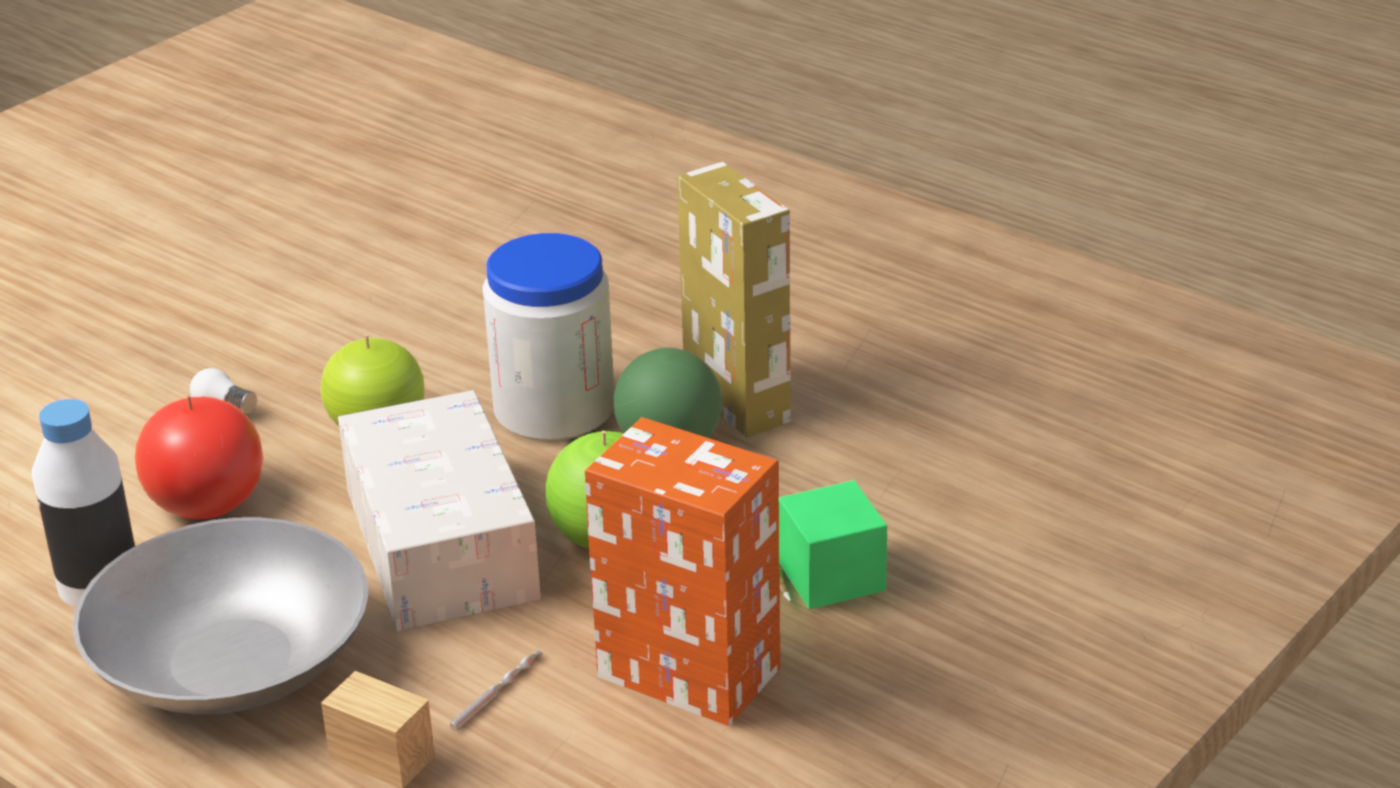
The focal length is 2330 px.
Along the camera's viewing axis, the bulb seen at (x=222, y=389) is 165 cm out.
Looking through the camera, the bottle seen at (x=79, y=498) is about 144 cm away.
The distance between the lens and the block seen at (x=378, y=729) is 132 cm.
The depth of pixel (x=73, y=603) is 148 cm.
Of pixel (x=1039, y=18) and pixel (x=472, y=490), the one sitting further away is pixel (x=1039, y=18).
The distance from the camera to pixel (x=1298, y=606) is 145 cm.
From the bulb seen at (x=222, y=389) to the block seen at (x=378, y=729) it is 41 cm.
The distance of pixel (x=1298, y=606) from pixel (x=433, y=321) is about 68 cm.
